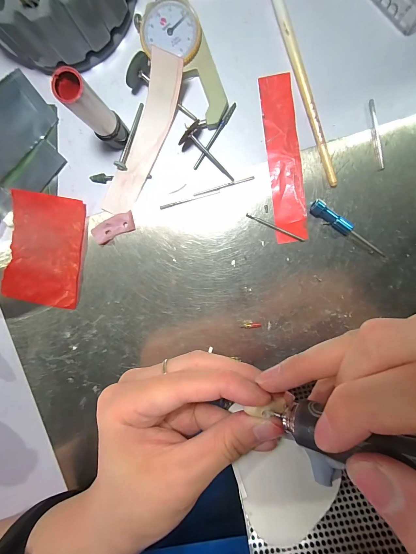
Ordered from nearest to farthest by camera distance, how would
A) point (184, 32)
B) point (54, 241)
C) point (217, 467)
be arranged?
point (217, 467)
point (184, 32)
point (54, 241)

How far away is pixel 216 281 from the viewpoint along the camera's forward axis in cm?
18.9

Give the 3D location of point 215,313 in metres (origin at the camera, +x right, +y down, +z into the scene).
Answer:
(0.006, 0.027, 0.192)

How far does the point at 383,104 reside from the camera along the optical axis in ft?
0.552

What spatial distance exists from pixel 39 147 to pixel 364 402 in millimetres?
240

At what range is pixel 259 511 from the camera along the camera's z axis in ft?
0.533

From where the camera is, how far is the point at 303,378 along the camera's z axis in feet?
0.427

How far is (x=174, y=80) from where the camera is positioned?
16.2cm

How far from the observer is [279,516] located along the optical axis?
159mm

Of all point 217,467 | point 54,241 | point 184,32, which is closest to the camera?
point 217,467

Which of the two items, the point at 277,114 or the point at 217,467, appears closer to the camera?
the point at 217,467

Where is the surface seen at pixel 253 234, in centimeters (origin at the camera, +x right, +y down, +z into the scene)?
(3.2, -3.1, 18.4)

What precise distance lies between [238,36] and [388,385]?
21.4cm

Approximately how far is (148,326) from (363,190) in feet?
0.592

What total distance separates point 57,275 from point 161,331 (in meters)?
0.090

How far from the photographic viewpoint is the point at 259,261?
185mm

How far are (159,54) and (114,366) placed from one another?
21.4 cm

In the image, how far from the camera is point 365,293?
0.183 metres

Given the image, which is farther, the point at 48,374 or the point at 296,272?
the point at 48,374

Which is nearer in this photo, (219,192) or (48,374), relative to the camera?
(219,192)

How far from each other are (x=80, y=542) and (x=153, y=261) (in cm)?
17.1

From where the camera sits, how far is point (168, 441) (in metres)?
0.148

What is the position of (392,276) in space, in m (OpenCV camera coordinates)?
(0.129, 0.000, 0.180)
